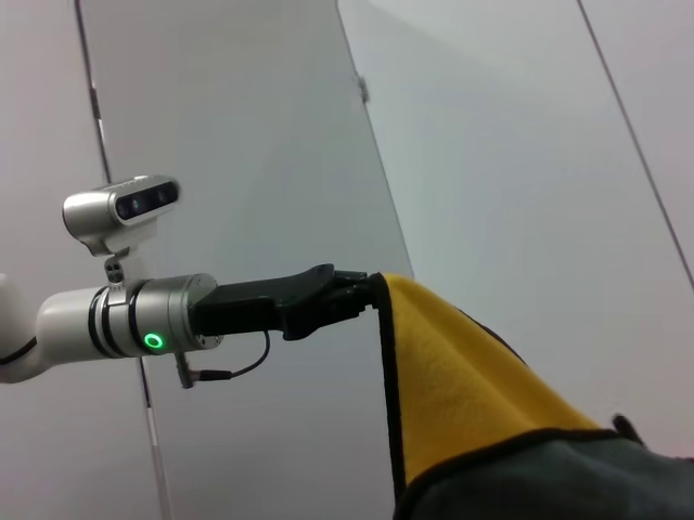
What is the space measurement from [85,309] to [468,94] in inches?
21.99

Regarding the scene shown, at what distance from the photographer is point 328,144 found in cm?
100.1

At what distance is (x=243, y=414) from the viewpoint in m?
0.809

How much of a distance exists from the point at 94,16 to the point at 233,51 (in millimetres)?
197

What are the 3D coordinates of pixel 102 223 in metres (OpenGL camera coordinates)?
(-0.182, 0.028, -0.479)

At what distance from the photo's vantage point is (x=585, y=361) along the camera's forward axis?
0.715 metres

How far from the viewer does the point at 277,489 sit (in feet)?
2.573

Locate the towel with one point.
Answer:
(465, 379)

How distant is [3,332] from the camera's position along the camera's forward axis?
48.7 cm

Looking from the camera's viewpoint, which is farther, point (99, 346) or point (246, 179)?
point (246, 179)

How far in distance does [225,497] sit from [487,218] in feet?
1.518

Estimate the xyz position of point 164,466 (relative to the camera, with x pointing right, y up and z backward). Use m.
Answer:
(-0.217, -0.234, -0.756)

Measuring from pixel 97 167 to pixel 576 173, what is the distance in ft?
1.972

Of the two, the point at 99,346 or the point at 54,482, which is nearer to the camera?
the point at 99,346

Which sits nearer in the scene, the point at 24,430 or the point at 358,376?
the point at 24,430

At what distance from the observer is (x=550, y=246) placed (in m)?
0.750

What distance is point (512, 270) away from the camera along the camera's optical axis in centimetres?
80.1

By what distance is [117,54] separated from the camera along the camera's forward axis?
93.5 cm
